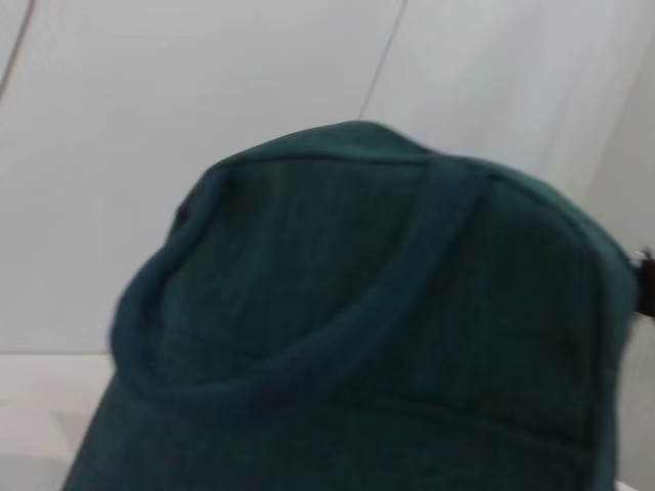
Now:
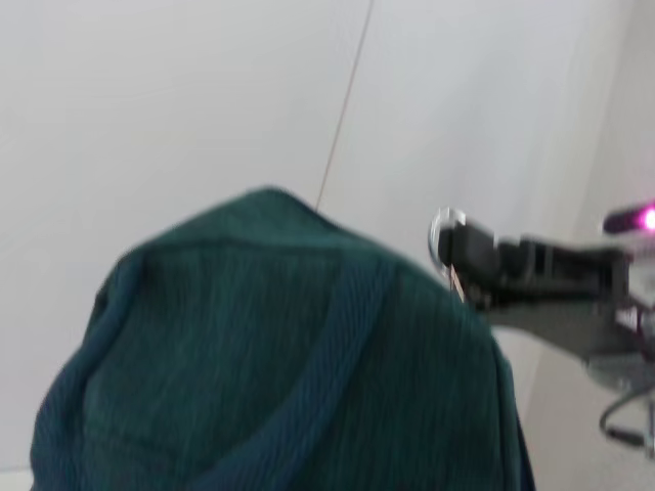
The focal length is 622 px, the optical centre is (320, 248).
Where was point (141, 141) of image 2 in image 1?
[194, 58]
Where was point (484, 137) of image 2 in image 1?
[516, 77]
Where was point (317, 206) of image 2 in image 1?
hidden
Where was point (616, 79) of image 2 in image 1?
[652, 26]
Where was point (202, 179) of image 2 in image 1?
[246, 100]
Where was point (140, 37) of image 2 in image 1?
out of view
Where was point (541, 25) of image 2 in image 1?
out of view
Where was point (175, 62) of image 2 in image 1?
out of view
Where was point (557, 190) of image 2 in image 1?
[578, 136]
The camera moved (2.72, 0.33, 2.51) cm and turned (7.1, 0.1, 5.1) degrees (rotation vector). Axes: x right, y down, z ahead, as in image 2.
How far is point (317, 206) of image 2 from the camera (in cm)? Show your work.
Match in image 1: hidden, so can't triangulate
Depth ~ 68.5 cm
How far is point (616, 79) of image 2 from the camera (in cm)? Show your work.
Match in image 1: (652, 26)
Lens distortion: small
With the camera's turn undone = (652, 26) rotated by (-7.1, -0.1, -5.1) degrees = (621, 83)
Parallax in x = 621 - 616 = 5 px, too small to triangulate
Depth ~ 164.6 cm
